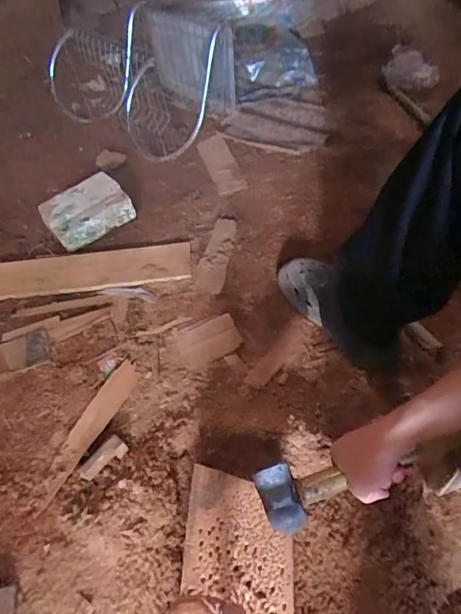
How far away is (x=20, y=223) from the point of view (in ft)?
3.44

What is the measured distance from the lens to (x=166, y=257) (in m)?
0.91

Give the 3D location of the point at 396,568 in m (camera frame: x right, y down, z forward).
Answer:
(0.200, 0.315, 0.533)

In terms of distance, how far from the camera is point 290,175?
1107 millimetres

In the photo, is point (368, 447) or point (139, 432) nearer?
point (368, 447)

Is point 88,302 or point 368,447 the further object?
point 88,302

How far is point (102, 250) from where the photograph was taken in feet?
3.10

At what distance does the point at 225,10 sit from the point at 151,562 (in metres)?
2.05

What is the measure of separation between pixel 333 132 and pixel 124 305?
2.611 feet

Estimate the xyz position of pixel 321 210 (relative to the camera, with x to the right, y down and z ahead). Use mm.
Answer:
(211, -223, 1017)

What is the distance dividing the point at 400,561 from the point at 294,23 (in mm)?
1864

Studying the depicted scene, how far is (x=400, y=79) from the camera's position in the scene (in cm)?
142.0

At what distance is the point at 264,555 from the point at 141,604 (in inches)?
6.28

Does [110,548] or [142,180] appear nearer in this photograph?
[110,548]

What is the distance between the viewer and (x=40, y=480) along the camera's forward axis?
0.64m

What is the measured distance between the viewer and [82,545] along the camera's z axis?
566mm

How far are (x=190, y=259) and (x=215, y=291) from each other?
10.3 centimetres

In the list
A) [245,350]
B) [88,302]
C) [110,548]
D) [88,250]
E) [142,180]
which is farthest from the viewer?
[142,180]

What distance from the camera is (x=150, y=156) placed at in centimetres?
112.1

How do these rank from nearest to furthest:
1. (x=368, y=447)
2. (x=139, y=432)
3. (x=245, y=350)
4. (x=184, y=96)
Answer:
(x=368, y=447)
(x=139, y=432)
(x=245, y=350)
(x=184, y=96)

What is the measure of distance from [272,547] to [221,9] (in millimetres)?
2048

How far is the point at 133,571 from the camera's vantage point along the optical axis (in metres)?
0.55

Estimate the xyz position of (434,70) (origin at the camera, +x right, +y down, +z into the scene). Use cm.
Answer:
(67.7, -78.6, 146.5)
